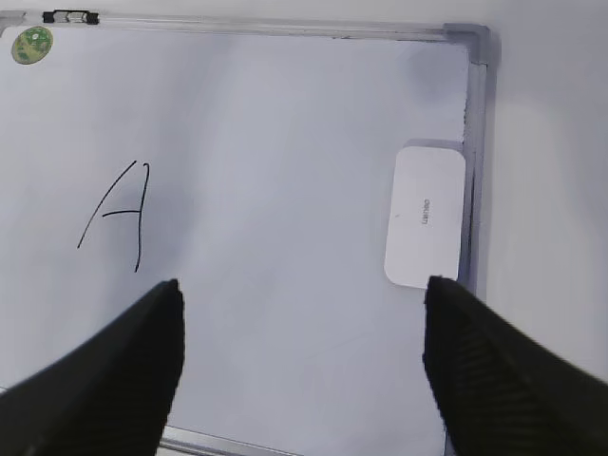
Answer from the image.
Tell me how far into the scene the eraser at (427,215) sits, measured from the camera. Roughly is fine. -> 427 mm.
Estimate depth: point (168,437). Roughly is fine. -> 409 mm.
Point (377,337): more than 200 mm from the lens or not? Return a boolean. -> True
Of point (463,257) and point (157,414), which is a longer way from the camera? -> Point (463,257).
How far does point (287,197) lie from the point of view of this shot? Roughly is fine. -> 468 mm.
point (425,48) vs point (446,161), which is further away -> Point (425,48).
